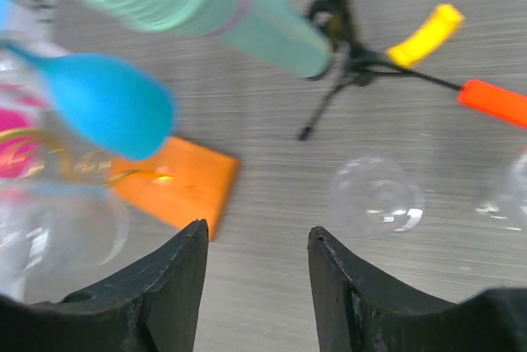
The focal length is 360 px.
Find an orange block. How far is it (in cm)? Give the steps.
Location: (181, 199)
Edges: (157, 217), (186, 140)
Size in the image = sqrt((186 - 157)**2 + (217 - 140)**2) = 82 px
True size ~ 12.0 cm
Distance = focal length * true size / size in the image = 360 * 12.0 / 82 = 52.7 cm
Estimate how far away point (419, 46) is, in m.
0.41
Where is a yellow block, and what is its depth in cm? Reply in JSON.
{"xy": [408, 52], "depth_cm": 40.9}
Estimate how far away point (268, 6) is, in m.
0.16
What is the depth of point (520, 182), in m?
0.23
